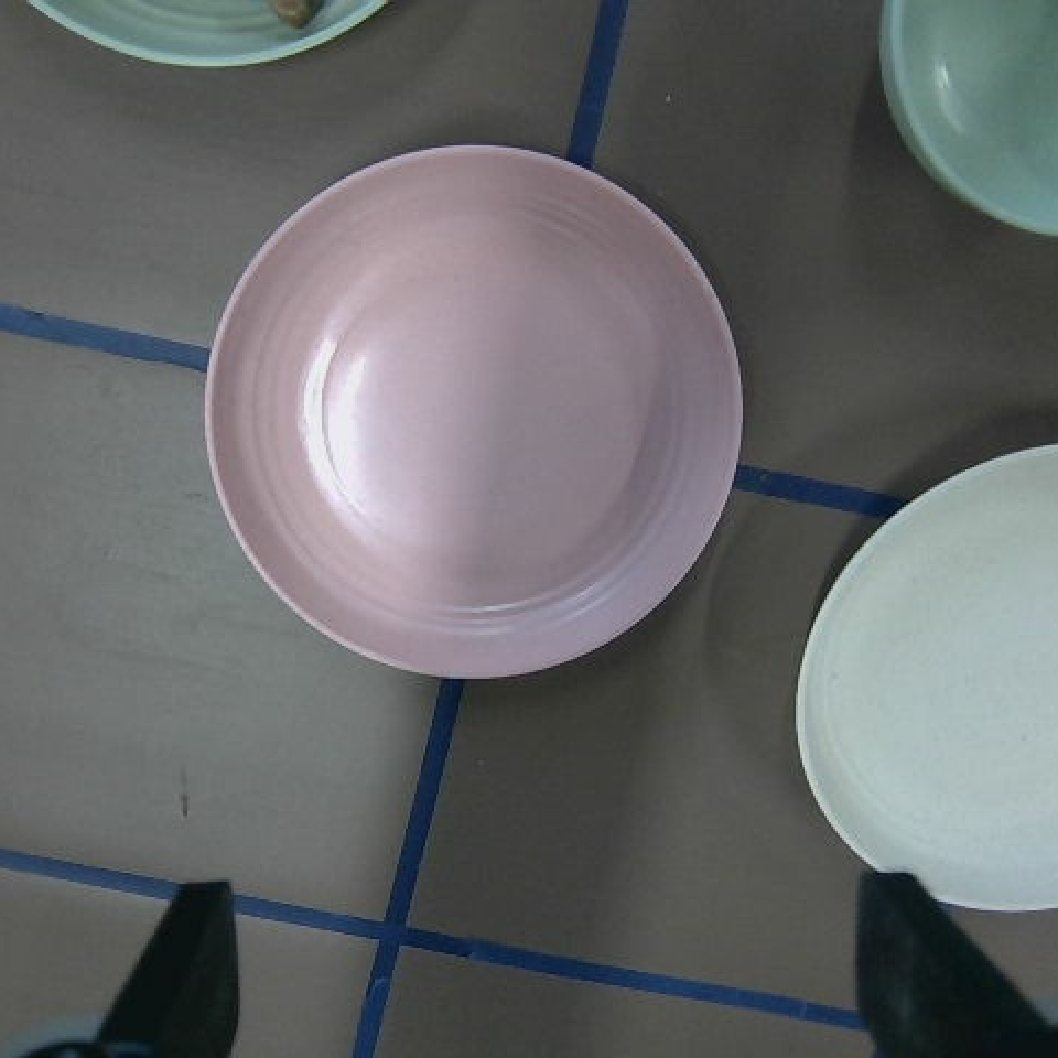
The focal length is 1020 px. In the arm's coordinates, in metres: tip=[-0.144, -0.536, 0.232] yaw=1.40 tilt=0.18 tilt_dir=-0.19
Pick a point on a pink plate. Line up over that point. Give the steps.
Pink plate: pixel (477, 402)
Where the gripper would land: (494, 502)
Error right in the image ~ -0.007 m
Error up in the image ~ 0.039 m
Image right, in the arm's axes = (cos(yaw), sin(yaw)) = (cos(1.40), sin(1.40)) = (0.170, 0.985)
Image up, in the arm's axes = (-sin(yaw), cos(yaw)) = (-0.985, 0.170)
Move = error right * image right + error up * image up = -0.007 * (0.170, 0.985) + 0.039 * (-0.985, 0.170) = (-0.040, 0.000) m
New position = tip + move = (-0.144, -0.536) + (-0.040, 0.000) = (-0.184, -0.536) m
Distance to move = sqrt((-0.040)**2 + 0.000**2) = 0.040 m
Lined up already (within 0.02 m)? 0.040 >= 0.02, so no
